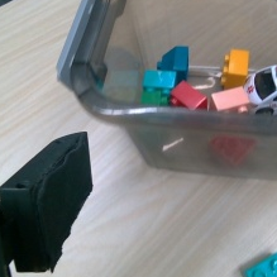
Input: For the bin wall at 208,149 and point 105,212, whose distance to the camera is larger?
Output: Point 105,212
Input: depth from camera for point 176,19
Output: Roughly 0.31m
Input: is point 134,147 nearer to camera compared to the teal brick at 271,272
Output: No
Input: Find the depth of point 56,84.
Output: Roughly 0.33m
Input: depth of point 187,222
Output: Roughly 0.24m
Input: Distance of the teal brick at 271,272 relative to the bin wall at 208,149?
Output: Roughly 0.10m
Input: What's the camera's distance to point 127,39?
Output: Roughly 0.23m
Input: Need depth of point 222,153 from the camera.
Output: Roughly 0.20m
